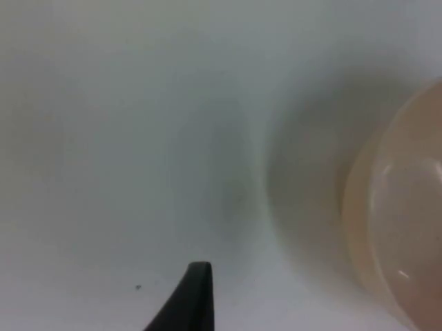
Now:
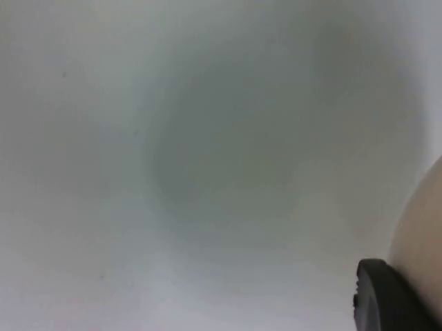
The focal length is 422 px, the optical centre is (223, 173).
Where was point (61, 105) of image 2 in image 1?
[222, 87]
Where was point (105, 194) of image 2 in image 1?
[246, 144]
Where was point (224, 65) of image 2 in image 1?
[323, 65]
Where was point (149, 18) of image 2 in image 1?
[275, 35]
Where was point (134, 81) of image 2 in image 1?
[265, 73]
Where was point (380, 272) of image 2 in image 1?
on the gripper
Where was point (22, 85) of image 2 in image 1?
[200, 74]
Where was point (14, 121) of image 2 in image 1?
[195, 95]
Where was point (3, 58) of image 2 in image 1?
[191, 58]
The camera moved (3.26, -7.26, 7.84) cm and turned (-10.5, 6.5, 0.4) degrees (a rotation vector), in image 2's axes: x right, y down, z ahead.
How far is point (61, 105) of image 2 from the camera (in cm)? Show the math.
Same point in image 1: (222, 87)
Lens distortion: small
Without the rotation = (222, 87) rotated by (10.5, -6.5, -0.4) degrees = (171, 2)
Parallax in x = 171 - 61 = 110 px
Pixels from centre = 171 - 223 = -52 px
Depth = (focal length * move right - pixels from centre * move ahead) / parallax = (422 * 3.26 - (-52) * 7.84) / 110 = (1375.72 - (-407.68)) / 110 = 1783.4 / 110 = 16.2 cm
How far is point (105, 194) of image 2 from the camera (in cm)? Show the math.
Same point in image 1: (246, 144)
Lens distortion: small
Without the rotation = (246, 144) rotated by (10.5, -6.5, -0.4) degrees = (197, 64)
Parallax in y = 64 - 194 = -130 px
Pixels from centre = 64 - 173 = -109 px
Depth = (focal length * move down - pixels from centre * move ahead) / parallax = (422 * (-7.26) - (-109) * 7.84) / (-130) = (-3063.72 - (-854.56)) / (-130) = -2209.16 / (-130) = 17.0 cm
